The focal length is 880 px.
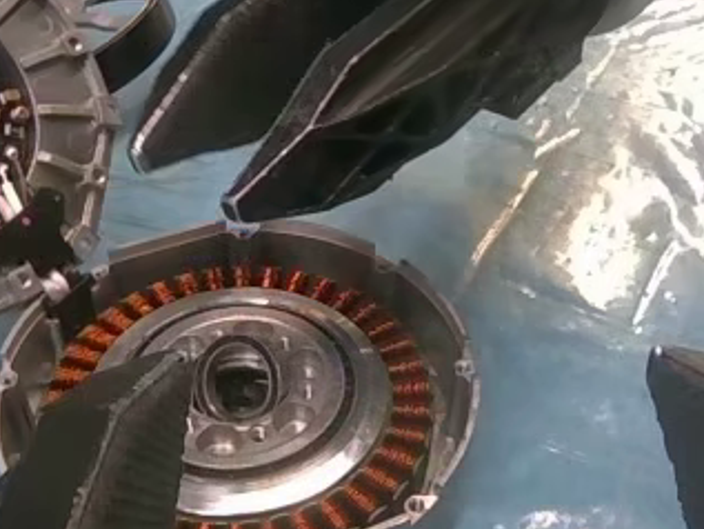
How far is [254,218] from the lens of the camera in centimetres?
14.5

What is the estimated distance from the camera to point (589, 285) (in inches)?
9.34

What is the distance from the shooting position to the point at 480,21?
0.506 feet

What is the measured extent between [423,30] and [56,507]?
0.359 feet

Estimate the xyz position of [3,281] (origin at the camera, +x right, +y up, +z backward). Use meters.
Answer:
(-0.071, -0.004, -0.176)

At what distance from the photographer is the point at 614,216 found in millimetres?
261

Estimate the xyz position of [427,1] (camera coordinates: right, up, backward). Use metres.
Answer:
(0.013, 0.046, -0.155)

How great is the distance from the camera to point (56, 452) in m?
0.075

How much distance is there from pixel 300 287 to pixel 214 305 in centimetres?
1.9

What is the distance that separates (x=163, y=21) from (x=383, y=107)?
0.176 metres

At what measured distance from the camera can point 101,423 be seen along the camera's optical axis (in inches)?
3.13

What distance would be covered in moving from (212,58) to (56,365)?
2.85 inches

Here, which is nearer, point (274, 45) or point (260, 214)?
point (260, 214)

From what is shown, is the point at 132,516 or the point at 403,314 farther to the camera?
the point at 403,314

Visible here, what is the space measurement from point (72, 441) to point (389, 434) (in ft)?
0.306

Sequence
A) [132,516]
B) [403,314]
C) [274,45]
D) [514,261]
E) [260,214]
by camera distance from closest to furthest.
1. [132,516]
2. [260,214]
3. [274,45]
4. [403,314]
5. [514,261]

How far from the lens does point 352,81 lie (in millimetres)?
146

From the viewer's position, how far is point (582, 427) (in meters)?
0.199

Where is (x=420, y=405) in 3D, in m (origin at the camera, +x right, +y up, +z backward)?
(0.013, -0.028, -0.168)

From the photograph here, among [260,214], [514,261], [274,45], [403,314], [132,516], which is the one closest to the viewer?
[132,516]

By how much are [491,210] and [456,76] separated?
115 mm

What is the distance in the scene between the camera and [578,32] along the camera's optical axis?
0.177 m

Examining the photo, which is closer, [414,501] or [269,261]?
[414,501]
